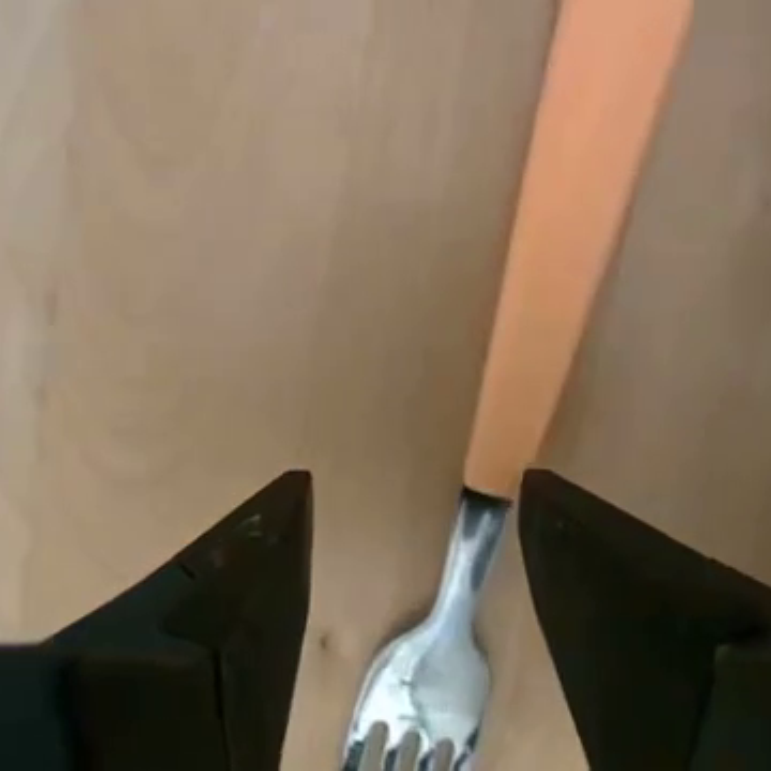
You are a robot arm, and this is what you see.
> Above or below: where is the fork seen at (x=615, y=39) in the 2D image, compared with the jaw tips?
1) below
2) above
2
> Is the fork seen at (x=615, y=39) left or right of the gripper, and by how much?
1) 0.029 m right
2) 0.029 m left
1
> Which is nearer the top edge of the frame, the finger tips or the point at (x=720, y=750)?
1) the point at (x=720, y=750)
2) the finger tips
2
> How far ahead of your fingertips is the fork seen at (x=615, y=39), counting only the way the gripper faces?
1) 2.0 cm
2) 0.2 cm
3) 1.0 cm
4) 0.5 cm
1
